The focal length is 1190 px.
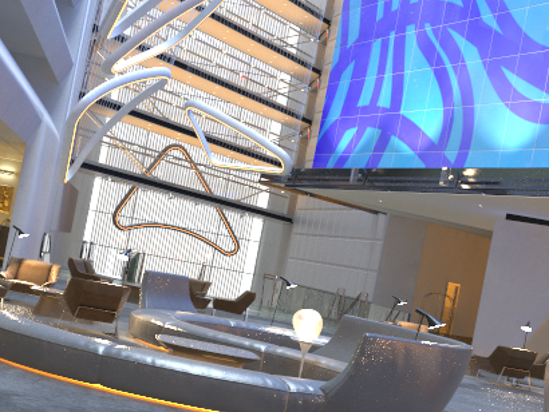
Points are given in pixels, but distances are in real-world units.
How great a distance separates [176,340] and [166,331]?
2.68 metres

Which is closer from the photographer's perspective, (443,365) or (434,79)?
(443,365)

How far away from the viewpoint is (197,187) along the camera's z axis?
172 feet

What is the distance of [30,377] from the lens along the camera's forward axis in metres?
10.7

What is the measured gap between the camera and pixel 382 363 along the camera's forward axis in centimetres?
1124

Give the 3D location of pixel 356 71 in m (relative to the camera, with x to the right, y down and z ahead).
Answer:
(2.71, -4.51, 40.50)

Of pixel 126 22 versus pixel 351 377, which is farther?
pixel 126 22

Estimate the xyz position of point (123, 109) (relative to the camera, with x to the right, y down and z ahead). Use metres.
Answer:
(-4.54, -2.93, 35.59)

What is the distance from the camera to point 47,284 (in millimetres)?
19348

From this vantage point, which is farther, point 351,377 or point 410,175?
point 410,175

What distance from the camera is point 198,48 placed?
50922mm

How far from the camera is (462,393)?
1914 centimetres

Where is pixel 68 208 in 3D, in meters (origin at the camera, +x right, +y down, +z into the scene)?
(-8.84, 0.08, 50.51)

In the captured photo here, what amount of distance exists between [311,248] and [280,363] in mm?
41673

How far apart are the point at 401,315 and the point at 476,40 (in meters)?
11.3

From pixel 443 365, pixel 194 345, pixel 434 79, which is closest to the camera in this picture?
pixel 443 365

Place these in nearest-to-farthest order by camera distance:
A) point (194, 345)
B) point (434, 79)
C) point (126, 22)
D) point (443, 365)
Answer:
1. point (443, 365)
2. point (194, 345)
3. point (126, 22)
4. point (434, 79)

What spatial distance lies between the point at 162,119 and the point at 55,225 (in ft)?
24.3

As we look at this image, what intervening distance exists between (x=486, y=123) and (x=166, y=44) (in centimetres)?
888

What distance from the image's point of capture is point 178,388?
10.7 metres

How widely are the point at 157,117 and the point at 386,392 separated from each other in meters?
38.2

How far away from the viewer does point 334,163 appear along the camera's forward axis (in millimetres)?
40708

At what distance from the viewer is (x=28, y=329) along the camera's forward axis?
37.0 ft
